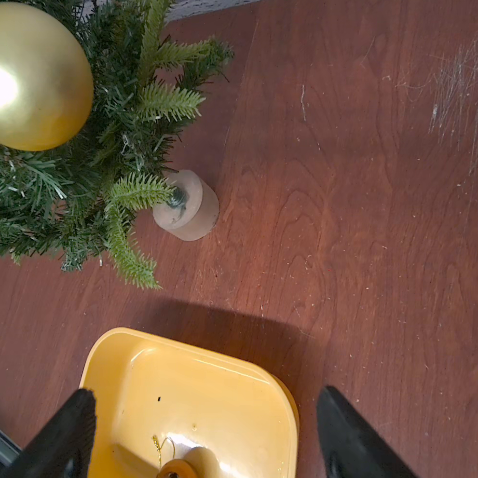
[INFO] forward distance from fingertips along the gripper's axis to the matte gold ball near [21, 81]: 74 mm
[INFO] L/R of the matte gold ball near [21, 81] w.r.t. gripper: Left
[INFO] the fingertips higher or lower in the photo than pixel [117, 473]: Higher
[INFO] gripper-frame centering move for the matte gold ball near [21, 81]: 74 mm to the left; 77 mm up
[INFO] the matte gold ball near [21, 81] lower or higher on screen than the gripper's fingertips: Higher
